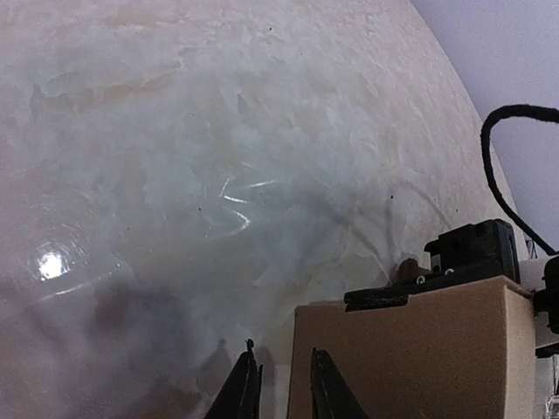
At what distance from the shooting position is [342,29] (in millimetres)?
268

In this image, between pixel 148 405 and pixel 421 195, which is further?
pixel 421 195

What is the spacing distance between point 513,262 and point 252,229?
0.14m

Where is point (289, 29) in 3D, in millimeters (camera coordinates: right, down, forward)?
(7, -143, 216)

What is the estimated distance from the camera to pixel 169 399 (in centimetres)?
10.4

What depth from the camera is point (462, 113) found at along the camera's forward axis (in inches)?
16.62

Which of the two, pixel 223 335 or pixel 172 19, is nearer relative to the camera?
pixel 223 335

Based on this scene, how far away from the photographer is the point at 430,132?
0.31 meters

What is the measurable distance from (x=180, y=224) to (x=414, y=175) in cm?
21.1

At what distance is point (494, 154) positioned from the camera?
496mm

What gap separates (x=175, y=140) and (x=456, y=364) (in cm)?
14.4

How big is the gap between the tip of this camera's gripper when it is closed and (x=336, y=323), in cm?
3.7

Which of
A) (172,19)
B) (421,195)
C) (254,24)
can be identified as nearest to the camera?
(172,19)

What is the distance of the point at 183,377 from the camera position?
0.363ft

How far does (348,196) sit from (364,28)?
0.23 m

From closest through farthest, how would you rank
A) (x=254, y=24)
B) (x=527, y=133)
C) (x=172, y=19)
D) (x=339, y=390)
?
(x=339, y=390) < (x=172, y=19) < (x=254, y=24) < (x=527, y=133)

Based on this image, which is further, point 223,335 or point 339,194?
point 339,194

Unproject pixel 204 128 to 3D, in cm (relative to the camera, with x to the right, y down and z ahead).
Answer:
(-3.8, -4.1, 14.9)

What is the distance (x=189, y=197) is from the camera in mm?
136

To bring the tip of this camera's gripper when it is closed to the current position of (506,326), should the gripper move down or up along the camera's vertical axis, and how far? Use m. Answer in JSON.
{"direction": "up", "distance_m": 0.019}

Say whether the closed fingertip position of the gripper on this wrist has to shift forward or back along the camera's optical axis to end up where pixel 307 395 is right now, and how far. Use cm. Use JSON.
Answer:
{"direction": "forward", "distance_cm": 3.0}

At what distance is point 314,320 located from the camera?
137mm

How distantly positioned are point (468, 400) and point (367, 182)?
0.541 ft

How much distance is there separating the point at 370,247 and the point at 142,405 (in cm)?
16.0

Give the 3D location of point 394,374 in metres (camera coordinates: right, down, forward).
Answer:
(0.039, 0.056, 0.090)

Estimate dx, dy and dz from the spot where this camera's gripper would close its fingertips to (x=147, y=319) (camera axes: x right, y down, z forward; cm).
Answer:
(-5.4, -0.7, 1.6)

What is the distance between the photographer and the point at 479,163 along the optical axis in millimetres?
396
